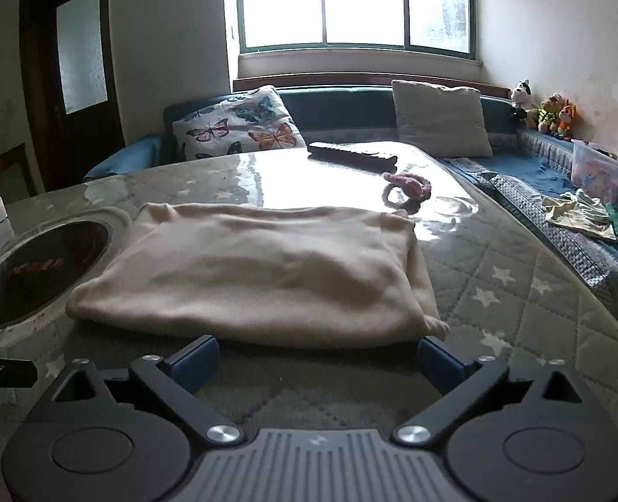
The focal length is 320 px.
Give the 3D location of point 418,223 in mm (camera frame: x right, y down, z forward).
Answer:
(116, -30, 330)

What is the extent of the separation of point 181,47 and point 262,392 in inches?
83.73

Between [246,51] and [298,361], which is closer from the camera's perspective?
[298,361]

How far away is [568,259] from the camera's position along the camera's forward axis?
0.91 metres

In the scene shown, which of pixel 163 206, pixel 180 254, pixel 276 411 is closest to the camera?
pixel 276 411

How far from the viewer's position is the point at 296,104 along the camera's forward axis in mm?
1753

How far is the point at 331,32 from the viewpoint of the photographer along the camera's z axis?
2.26m

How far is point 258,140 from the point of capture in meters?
1.53

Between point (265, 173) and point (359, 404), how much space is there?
1.335 feet

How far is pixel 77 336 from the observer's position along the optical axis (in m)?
0.20

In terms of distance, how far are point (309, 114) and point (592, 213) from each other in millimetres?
1553

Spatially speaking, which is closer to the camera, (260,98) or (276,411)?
(276,411)

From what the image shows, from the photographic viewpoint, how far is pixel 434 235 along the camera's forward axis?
30.7 centimetres

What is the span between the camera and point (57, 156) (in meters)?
1.97

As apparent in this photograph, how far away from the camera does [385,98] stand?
1.76m

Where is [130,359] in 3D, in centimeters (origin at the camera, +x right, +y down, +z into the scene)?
(-12.1, 7.2, 18.8)

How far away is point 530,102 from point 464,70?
816mm

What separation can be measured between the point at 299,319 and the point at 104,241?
0.989ft

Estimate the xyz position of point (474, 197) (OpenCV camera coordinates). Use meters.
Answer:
(0.217, -0.072, 0.386)

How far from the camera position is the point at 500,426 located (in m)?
0.05

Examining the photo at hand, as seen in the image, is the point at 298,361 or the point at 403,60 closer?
the point at 298,361

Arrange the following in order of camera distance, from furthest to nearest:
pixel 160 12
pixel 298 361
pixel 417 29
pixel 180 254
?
pixel 417 29
pixel 160 12
pixel 180 254
pixel 298 361

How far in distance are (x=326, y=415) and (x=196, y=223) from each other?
21.1cm
